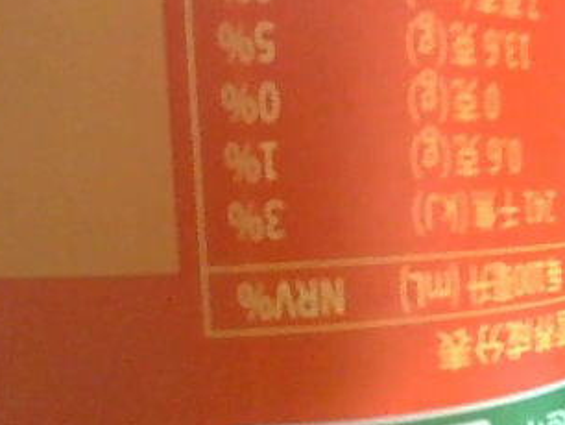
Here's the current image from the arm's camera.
distance camera the spot at (373, 420)
Reply in plain English.
Answer:
The camera sees the spot at (373, 420) at a depth of 1.7 inches.
Can you tell how far the spot at (17, 352) is from the camera? Reply in plain English.
Answer:
The z-distance from the camera to the spot at (17, 352) is 1.8 inches.
Between the spot at (434, 102) and the spot at (373, 420), what's the distance? Reply in plain English.
Answer:
Between the spot at (434, 102) and the spot at (373, 420), the distance is 0.8 inches.
How far does the spot at (120, 91) lie from the point of view of this shot? Reply in plain English.
Answer:
Looking through the camera, the spot at (120, 91) is about 1.7 inches away.
how far away is the spot at (434, 102) from the camera in this shot
Reply in plain English.
Answer:
Measured from the camera, the spot at (434, 102) is 1.8 inches away.
How far away does the spot at (63, 130) sit from the point where this was shot? Reply in plain English.
Answer:
The spot at (63, 130) is at a depth of 1.7 inches.
